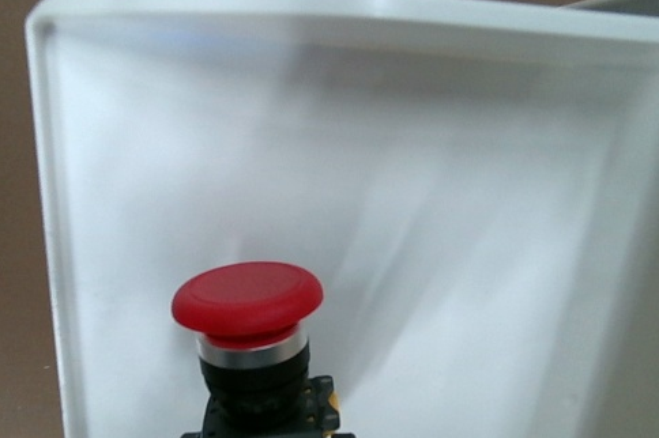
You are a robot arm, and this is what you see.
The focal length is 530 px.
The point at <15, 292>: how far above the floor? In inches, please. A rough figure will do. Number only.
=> 0
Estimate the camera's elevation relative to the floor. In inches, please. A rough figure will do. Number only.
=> 12
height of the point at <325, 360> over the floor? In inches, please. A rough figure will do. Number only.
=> 7
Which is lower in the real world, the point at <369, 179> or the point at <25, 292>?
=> point at <25, 292>
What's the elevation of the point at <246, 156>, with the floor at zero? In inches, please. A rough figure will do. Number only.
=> 7
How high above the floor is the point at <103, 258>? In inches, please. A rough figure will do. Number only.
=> 7
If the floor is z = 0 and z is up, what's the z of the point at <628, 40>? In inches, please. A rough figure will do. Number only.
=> 6
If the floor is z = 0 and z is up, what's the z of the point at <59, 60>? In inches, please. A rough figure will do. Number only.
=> 6
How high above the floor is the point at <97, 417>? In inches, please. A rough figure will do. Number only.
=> 7
